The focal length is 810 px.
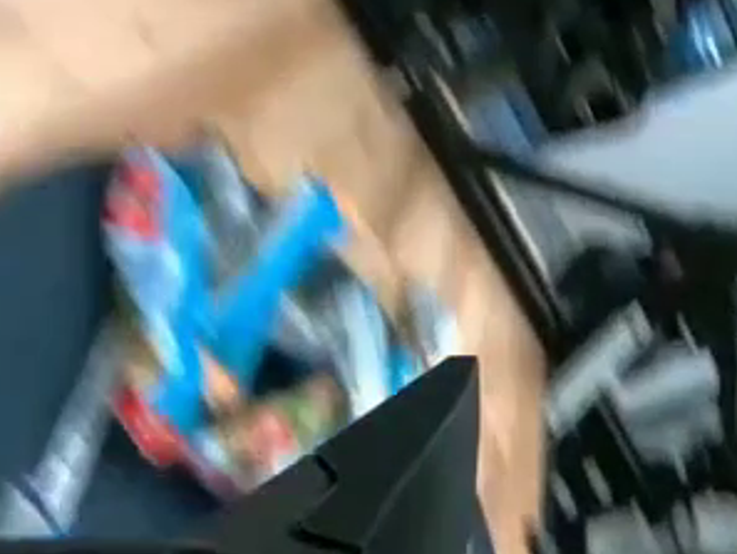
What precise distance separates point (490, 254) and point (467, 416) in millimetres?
695

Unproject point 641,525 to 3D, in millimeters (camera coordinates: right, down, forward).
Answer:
(308, 283, 877)

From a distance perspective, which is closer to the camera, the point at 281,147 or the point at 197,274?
the point at 197,274

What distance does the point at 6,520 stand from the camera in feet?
0.813

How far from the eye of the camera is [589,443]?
2.771 feet

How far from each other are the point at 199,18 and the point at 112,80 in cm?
10.6

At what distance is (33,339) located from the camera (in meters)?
0.281

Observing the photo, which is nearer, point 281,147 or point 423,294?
point 281,147

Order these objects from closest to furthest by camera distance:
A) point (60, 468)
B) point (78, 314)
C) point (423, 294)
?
point (60, 468)
point (78, 314)
point (423, 294)

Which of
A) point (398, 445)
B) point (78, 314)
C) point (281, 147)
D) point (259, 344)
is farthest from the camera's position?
point (281, 147)

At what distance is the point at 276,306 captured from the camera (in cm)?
35.5

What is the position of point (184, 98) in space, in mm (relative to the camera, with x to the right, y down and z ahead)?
(-87, -88, 421)

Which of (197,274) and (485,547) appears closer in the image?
(197,274)

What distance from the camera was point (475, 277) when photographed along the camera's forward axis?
70.4 centimetres

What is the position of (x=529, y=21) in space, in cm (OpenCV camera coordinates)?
(11.2, -17.8, 54.3)

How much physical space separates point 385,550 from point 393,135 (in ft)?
2.043

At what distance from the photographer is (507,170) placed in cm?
74.8

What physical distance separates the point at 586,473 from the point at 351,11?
1.752 feet

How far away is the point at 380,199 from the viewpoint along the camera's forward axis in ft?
1.935

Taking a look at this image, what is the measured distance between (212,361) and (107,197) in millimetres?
77

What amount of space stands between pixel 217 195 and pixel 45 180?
0.224 feet

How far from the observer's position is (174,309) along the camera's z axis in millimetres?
302

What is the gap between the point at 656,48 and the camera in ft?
1.815
